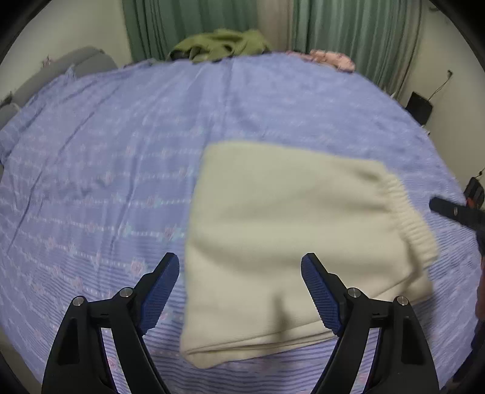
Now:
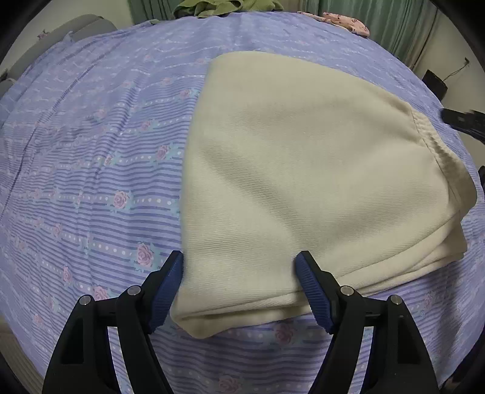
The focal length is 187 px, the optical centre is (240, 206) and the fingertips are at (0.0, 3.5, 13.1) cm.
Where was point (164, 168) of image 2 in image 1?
[171, 248]
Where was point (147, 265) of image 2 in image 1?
[163, 319]
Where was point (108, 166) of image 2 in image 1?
[122, 236]
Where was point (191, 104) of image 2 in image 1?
[189, 185]
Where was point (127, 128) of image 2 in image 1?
[134, 200]
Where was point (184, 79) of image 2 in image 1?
[181, 155]
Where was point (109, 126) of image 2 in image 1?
[118, 195]
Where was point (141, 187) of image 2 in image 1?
[153, 260]
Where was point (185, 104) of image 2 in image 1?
[184, 184]
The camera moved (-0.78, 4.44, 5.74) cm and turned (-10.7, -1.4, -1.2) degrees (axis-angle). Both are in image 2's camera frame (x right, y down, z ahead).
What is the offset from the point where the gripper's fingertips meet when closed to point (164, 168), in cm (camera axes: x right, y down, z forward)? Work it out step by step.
In image 1: (171, 248)
Lens distortion: too large to triangulate
Depth by eye ≈ 16.9 cm
Right of the camera ≈ -7.4 cm
Down from the camera ≈ -3.6 cm
From the fingertips = (right, down, depth) - fingertips = (-7.4, -3.6, 16.9) - (0.0, 3.5, 13.1) = (-7.4, -7.1, 3.8) cm
Would closing now pinch that exact spot? no
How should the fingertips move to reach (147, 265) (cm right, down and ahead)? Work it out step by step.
In image 1: (163, 319)
Lens distortion: too large to triangulate
Depth by eye ≈ 13.8 cm
Right of the camera ≈ -7.8 cm
Down from the camera ≈ 5.0 cm
From the fingertips = (right, down, depth) - fingertips = (-7.8, 5.0, 13.8) - (0.0, 3.5, 13.1) = (-7.8, 1.5, 0.7) cm
Would closing now pinch that exact spot? no
